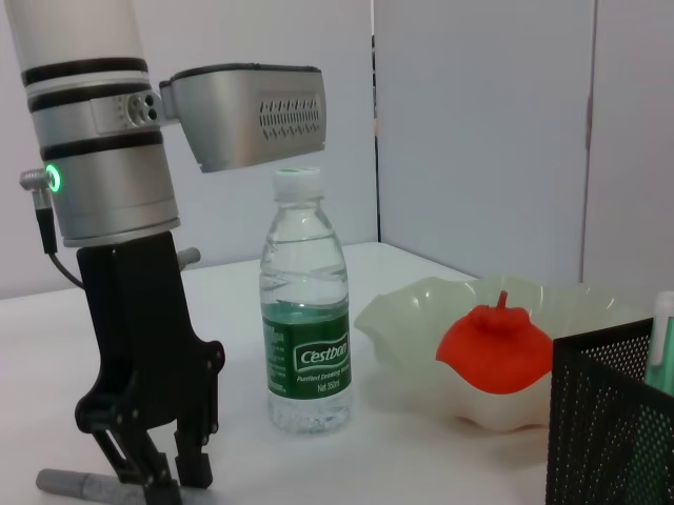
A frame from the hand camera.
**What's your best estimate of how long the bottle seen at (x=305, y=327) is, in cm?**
17.5 cm.

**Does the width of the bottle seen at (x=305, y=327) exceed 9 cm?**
No.

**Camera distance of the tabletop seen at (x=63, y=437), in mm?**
446 mm.

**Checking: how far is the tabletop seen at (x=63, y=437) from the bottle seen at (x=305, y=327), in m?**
0.190 m.

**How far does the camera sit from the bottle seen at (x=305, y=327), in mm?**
410 mm.

